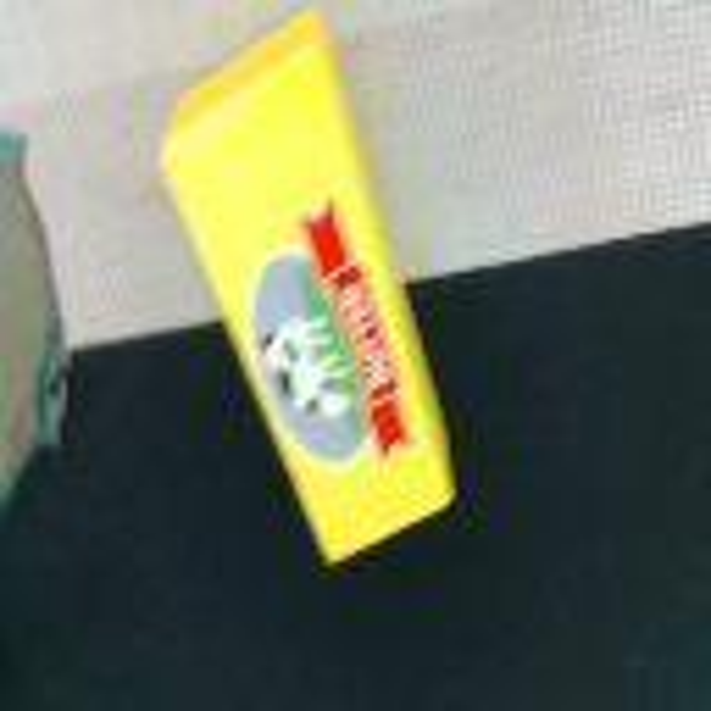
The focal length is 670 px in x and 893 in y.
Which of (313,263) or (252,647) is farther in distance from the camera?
(252,647)

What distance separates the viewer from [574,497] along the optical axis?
6.87 inches

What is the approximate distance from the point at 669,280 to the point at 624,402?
0.025 meters

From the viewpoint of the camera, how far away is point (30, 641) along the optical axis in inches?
7.46

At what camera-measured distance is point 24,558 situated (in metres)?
0.180

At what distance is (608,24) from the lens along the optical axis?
13.6 cm

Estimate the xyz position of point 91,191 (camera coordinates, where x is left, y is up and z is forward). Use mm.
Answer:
(56, 27, 146)

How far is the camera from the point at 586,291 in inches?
6.12

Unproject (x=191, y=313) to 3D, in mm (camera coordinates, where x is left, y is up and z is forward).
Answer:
(38, 8, 157)

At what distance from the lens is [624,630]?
0.190 meters

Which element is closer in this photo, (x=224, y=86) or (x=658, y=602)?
(x=224, y=86)

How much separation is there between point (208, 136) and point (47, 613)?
4.56 inches

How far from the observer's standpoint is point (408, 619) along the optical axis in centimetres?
18.8

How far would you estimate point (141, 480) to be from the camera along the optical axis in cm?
17.2

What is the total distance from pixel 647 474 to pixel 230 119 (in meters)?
0.121

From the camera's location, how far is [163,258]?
0.498ft

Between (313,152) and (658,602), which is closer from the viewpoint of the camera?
(313,152)

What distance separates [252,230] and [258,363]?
2.3 centimetres

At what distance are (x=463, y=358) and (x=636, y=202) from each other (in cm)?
4.5

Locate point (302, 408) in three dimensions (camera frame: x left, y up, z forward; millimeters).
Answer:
(12, -8, 150)

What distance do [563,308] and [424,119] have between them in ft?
0.153
